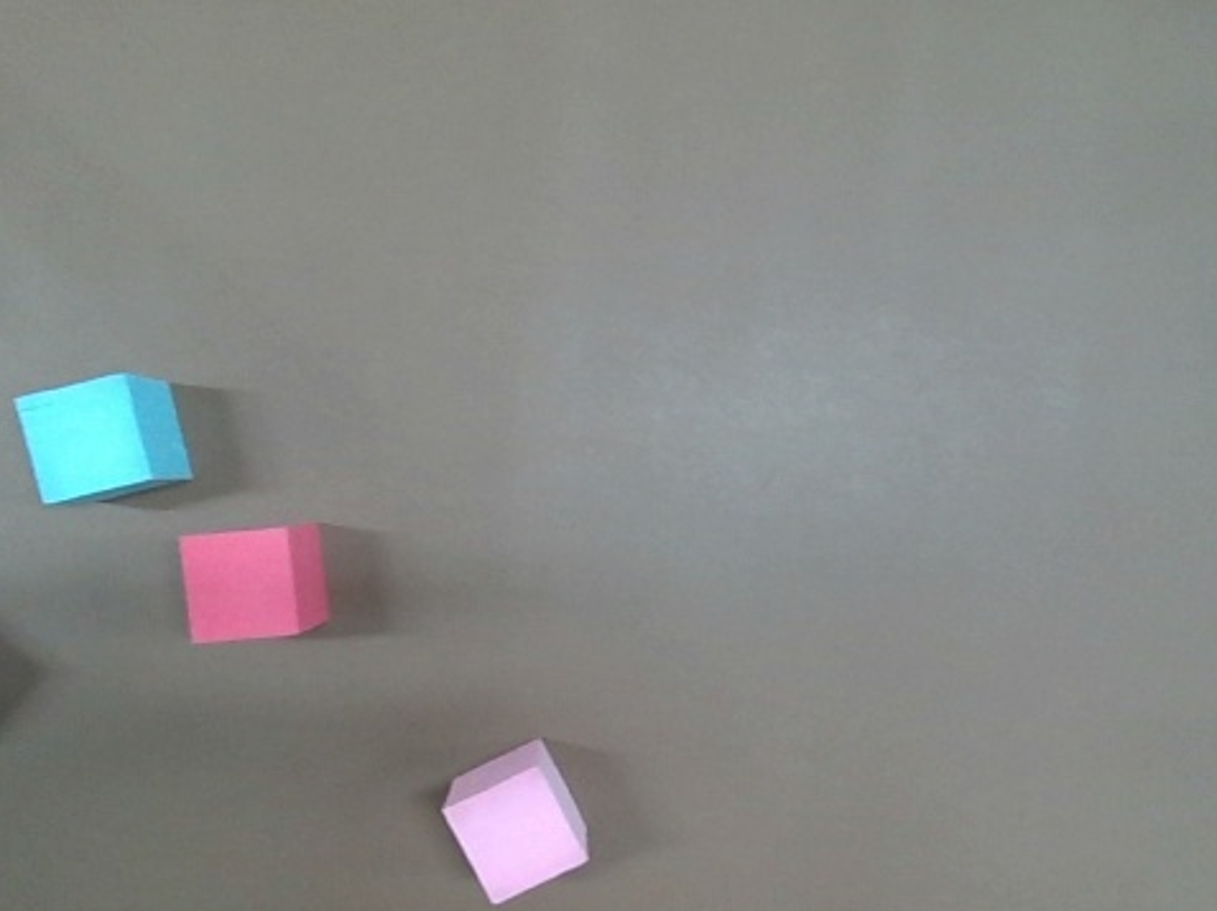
Measured across, the red-pink block @ (256, 583) comes to 0.075 m.
The breadth of the pink block @ (511, 812) is about 0.066 m.
Going straight from the light blue block @ (103, 437) to the red-pink block @ (256, 583) covers 0.113 m.
Looking through the camera, the red-pink block @ (256, 583) is about 0.534 m away.
